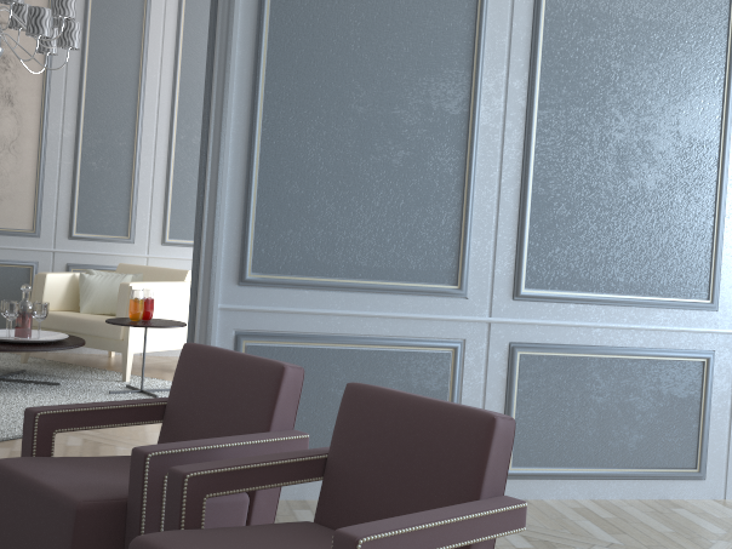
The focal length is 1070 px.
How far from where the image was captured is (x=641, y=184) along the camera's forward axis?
4.02m

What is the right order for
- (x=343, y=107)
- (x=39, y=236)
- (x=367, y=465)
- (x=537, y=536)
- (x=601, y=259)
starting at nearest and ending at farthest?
(x=367, y=465)
(x=537, y=536)
(x=343, y=107)
(x=601, y=259)
(x=39, y=236)

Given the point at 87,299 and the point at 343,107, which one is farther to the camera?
the point at 87,299

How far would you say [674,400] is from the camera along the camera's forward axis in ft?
13.5

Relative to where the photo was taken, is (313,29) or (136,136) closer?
(313,29)

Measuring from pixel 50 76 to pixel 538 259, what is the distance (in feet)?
13.9

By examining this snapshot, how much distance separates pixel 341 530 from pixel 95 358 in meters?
5.44

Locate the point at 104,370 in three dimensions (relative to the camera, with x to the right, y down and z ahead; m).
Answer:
(-1.53, 0.56, 6.45)

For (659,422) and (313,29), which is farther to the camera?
(659,422)

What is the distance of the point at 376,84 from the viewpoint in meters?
3.78

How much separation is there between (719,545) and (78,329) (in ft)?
13.0

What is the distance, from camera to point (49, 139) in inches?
277

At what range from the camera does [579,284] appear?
399 centimetres

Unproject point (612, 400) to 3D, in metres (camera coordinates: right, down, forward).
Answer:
(0.94, 0.48, 4.05)

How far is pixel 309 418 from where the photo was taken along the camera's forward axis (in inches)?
150

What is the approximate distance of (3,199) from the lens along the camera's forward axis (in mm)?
7008

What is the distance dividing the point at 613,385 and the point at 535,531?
739 millimetres

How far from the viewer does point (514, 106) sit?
3.89 metres

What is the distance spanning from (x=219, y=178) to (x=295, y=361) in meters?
0.68

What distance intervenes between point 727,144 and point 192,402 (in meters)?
2.37

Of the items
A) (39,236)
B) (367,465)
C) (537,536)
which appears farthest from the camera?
(39,236)

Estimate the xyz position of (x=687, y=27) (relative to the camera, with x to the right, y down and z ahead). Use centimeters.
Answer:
(123, -95, 402)

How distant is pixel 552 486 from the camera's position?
158 inches
